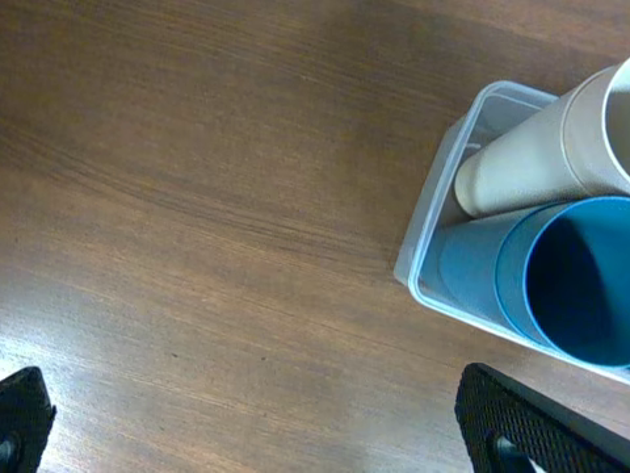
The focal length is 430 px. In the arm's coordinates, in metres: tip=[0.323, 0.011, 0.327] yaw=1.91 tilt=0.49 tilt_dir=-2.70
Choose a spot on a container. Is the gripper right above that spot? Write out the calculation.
Container: at (509, 100)
Going straight down, the gripper lands at: (275, 280)
Gap right in the image ≈ 0.183 m
Gap up in the image ≈ 0.148 m
Image right, in the arm's axes = (cos(yaw), sin(yaw)) = (cos(1.91), sin(1.91)) = (-0.333, 0.943)
Image up, in the arm's axes = (-sin(yaw), cos(yaw)) = (-0.943, -0.333)
Move = gap right * image right + gap up * image up = 0.183 * (-0.333, 0.943) + 0.148 * (-0.943, -0.333) = (-0.201, 0.123) m
Goal = tip + move = (0.323, 0.011) + (-0.201, 0.123) = (0.122, 0.134) m
Length of the move = sqrt((-0.201)^2 + 0.123^2) = 0.236 m
Lined up (within 0.02 m)? 0.236 >= 0.02, so no
